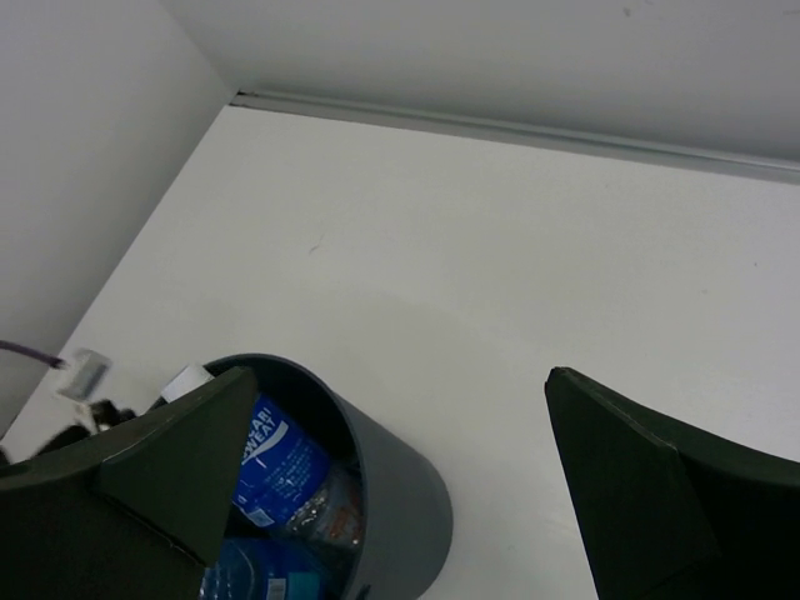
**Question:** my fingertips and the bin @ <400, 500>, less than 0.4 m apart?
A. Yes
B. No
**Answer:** A

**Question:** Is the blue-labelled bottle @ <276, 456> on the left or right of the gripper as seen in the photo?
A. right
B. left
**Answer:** B

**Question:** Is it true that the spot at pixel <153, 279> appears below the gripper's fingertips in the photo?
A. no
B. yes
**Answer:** A

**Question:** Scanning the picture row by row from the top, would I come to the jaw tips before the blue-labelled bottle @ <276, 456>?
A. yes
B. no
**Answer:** A

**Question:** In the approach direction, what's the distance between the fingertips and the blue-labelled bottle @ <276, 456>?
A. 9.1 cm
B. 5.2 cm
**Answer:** B

